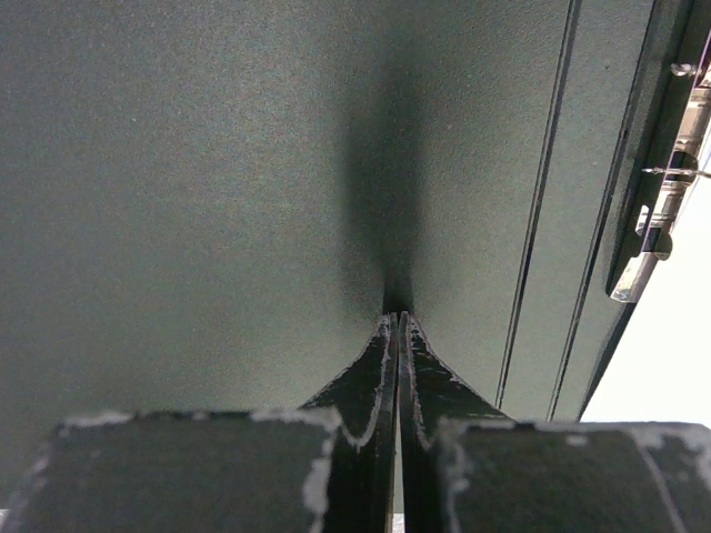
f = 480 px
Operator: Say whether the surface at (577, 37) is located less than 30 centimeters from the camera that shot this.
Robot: yes
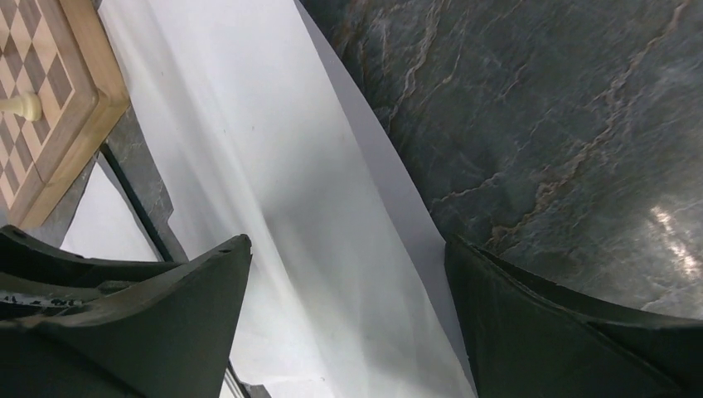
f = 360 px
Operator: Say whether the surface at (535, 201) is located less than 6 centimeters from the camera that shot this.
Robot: no
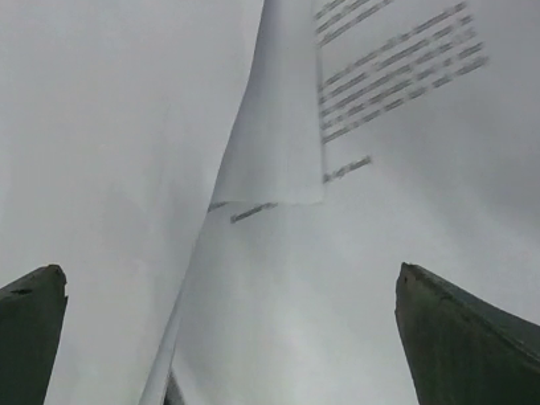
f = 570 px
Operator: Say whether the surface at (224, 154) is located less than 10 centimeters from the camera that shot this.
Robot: no
